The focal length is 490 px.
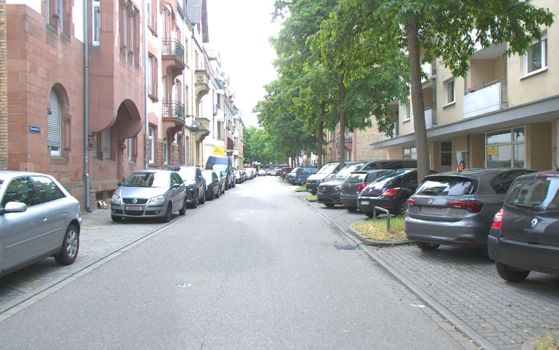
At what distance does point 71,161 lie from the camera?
1599 cm

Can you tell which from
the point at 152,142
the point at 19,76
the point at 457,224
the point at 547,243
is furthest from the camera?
the point at 152,142

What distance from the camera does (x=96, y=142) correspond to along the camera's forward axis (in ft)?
57.5

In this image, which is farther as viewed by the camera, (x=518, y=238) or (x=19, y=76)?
(x=19, y=76)

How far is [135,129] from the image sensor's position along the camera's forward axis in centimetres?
2079

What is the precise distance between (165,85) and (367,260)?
24.4 m

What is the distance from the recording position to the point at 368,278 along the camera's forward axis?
7181mm

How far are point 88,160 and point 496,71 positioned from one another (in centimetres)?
1889

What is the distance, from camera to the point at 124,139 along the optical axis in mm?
21135

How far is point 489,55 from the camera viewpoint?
76.4ft

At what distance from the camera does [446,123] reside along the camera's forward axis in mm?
27174

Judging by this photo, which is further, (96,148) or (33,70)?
(96,148)

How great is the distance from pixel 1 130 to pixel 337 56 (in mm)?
10123

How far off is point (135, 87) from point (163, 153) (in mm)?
10130

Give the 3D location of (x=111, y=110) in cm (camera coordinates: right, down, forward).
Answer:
(-581, -212, 1713)

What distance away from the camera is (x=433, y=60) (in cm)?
1549

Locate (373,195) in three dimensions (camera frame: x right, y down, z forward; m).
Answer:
(2.80, 0.59, 14.69)

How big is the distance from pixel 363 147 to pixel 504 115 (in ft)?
107

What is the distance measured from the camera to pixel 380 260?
864 cm

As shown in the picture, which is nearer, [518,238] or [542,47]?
[518,238]

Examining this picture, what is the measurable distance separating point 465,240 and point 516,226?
1798 mm

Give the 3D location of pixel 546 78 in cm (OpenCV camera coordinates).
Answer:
(948, -325, 1734)

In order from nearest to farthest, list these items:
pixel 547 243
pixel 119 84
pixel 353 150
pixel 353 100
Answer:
pixel 547 243 → pixel 119 84 → pixel 353 100 → pixel 353 150
